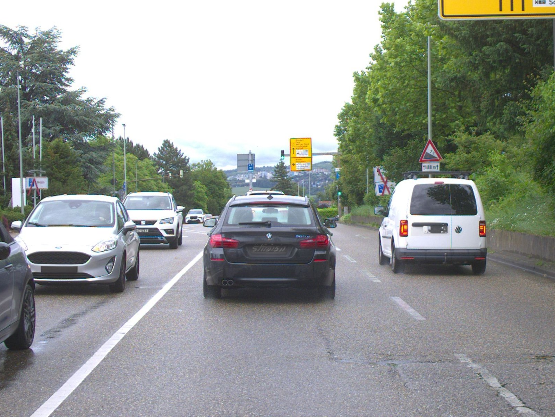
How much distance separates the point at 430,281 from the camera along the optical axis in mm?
19478

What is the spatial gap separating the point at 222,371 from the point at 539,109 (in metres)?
15.8

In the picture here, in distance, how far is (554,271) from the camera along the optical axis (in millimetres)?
21962

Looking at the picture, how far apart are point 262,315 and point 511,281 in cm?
672

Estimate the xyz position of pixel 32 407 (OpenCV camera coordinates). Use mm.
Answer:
(-1666, 1342, 8109)

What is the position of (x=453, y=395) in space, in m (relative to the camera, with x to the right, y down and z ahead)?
(1.28, 1.35, 8.60)

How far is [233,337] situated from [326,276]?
3612 mm

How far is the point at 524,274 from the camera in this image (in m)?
21.2

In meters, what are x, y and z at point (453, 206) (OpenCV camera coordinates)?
(3.13, -0.03, 21.13)

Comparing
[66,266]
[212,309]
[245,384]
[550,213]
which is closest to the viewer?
[245,384]

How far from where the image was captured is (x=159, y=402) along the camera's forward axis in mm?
8384

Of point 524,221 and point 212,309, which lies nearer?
point 212,309

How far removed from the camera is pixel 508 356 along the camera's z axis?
10882mm

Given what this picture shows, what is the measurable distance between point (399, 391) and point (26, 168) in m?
72.3

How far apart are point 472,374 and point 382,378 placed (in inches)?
31.4

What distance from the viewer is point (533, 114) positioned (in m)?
26.8

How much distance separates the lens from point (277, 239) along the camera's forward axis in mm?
15310

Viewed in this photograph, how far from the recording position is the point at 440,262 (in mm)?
21903

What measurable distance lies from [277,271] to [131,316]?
2.39m

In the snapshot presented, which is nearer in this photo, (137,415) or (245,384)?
(137,415)

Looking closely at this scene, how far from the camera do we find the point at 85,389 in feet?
29.2

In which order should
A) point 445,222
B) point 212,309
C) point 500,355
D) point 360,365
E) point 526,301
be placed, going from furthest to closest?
point 445,222 > point 526,301 > point 212,309 > point 500,355 > point 360,365

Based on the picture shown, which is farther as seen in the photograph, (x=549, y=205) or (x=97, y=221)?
(x=549, y=205)
